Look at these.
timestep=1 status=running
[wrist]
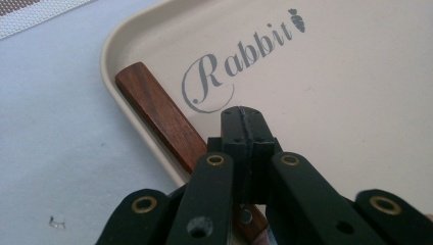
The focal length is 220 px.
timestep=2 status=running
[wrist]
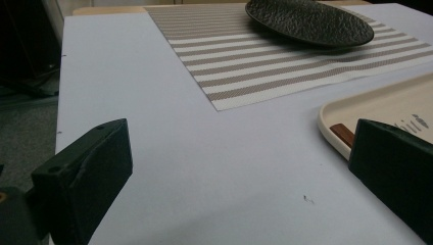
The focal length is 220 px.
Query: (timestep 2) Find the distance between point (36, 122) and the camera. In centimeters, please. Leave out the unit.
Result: 101.7
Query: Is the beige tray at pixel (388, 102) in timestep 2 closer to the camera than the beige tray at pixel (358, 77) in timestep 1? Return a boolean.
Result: False
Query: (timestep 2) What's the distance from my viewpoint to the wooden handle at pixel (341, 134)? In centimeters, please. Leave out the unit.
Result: 18.1
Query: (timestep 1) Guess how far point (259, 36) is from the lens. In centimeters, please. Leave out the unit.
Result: 14.0
